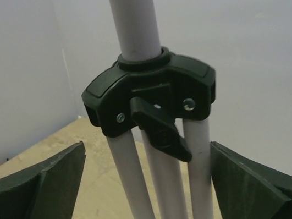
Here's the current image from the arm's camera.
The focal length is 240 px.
How far the fingers are from the black collar at (151, 93)? (in centimeters) Round it.
6 centimetres.

